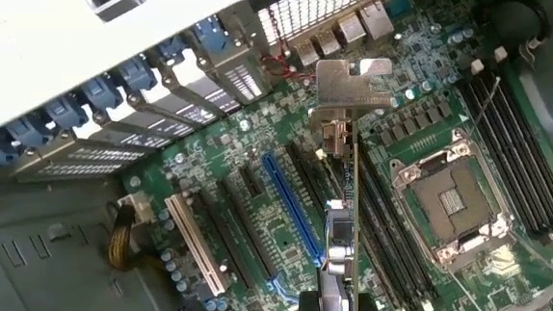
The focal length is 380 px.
From the gpu at column 340, row 242, how far is the CPU socket at column 454, row 197?
A: 12.3 inches
B: 4.5 inches
C: 7.4 inches
D: 2.7 inches
Answer: C
Looking at the picture, what's the actual width of the CPU socket at column 454, row 197?
A: 1.8 inches
B: 7.3 inches
C: 4.6 inches
D: 2.9 inches
Answer: D
Of the gpu at column 340, row 242 and the CPU socket at column 454, row 197, which lies nearer to the camera?
A: the CPU socket
B: the gpu
Answer: B
